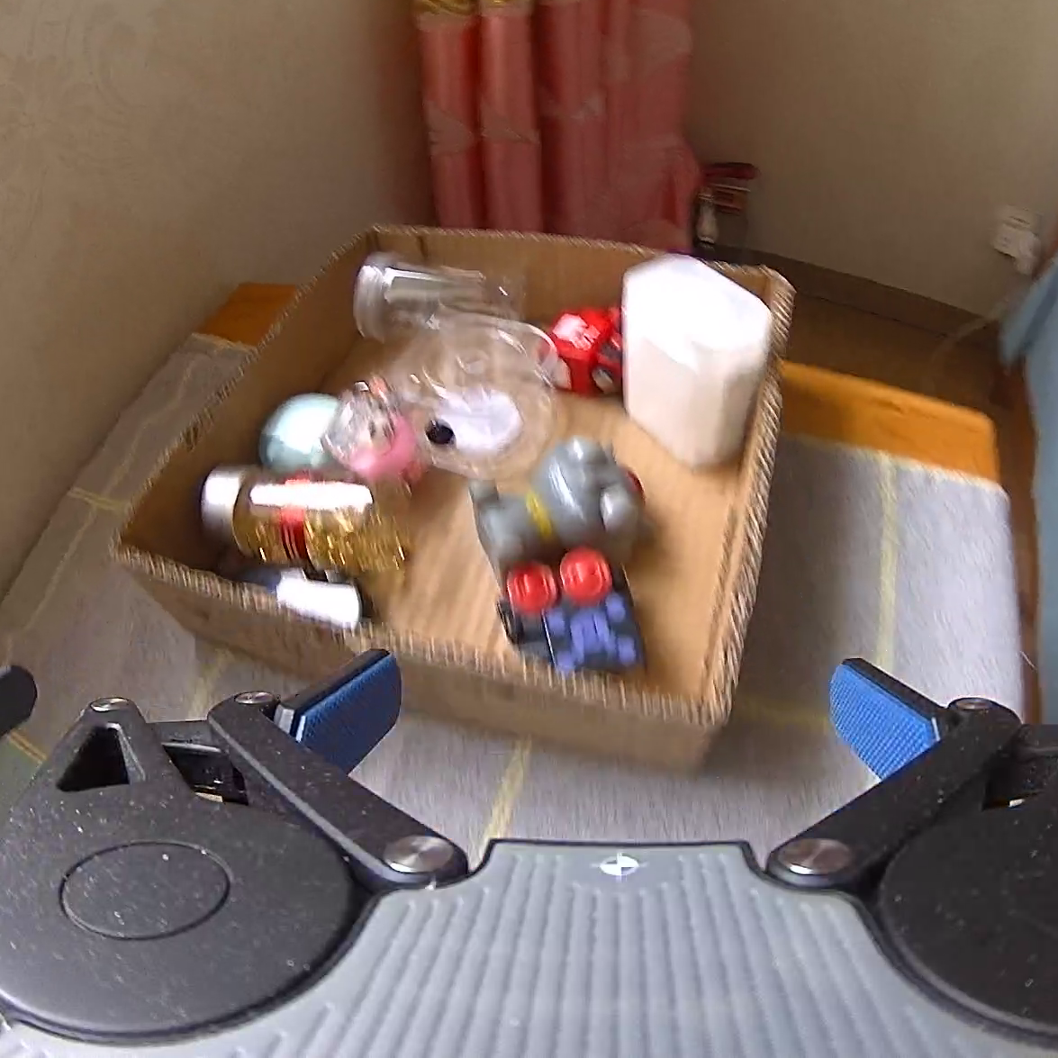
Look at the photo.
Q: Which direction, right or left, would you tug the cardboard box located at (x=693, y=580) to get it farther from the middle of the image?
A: Right
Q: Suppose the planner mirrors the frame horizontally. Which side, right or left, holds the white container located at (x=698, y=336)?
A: Left
